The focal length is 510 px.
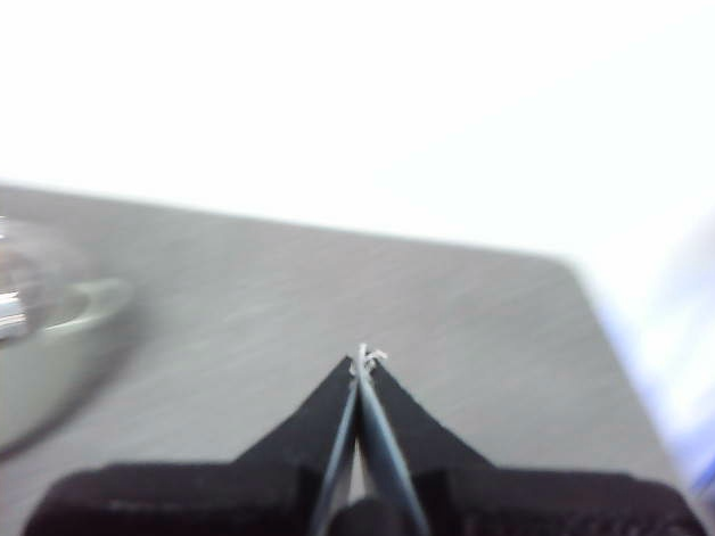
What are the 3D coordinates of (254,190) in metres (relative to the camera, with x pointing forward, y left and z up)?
(0.894, 0.179, 0.135)

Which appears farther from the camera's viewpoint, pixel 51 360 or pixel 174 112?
pixel 174 112

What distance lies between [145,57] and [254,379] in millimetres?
514

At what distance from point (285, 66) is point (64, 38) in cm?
33.2

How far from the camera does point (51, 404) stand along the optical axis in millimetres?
492

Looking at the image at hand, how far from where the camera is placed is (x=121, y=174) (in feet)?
2.965

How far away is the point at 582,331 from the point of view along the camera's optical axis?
2.479 ft

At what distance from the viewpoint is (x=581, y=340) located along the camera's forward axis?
2.419ft

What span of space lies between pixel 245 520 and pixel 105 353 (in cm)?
62.8

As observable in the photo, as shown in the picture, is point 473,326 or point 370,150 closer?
point 473,326

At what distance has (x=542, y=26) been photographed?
671 millimetres

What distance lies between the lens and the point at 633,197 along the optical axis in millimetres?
817

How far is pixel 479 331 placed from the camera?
72.5 cm

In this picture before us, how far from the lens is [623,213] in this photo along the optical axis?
83.6cm

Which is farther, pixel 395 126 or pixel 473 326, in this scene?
pixel 395 126

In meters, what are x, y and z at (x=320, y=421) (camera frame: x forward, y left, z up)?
(0.093, 0.007, -0.028)

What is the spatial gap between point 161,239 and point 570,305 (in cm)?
65.0

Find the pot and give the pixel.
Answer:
[37,361]
